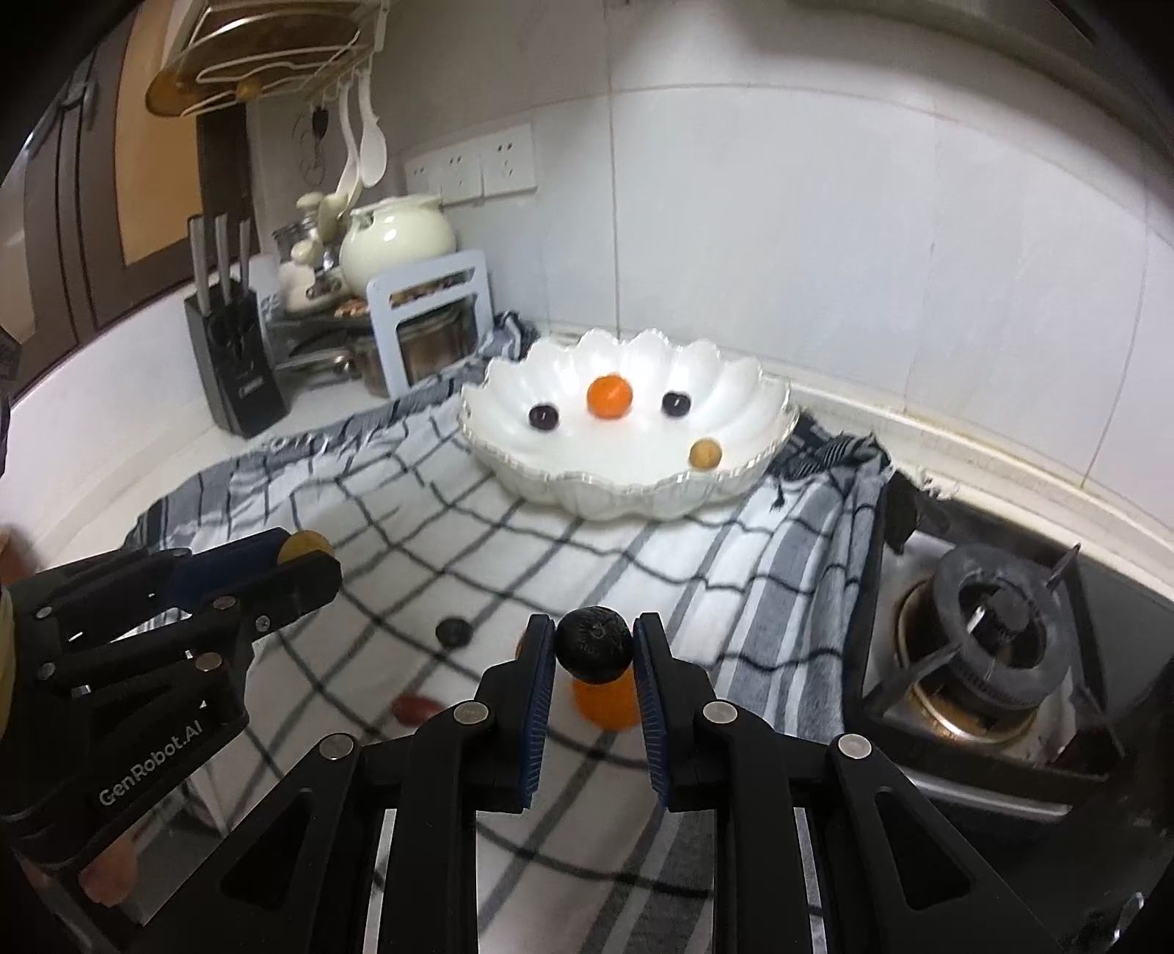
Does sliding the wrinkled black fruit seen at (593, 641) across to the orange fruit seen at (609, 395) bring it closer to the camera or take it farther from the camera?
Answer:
Farther
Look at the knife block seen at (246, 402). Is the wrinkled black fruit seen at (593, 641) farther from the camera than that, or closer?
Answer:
Closer
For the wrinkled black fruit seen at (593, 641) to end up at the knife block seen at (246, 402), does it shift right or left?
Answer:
Left
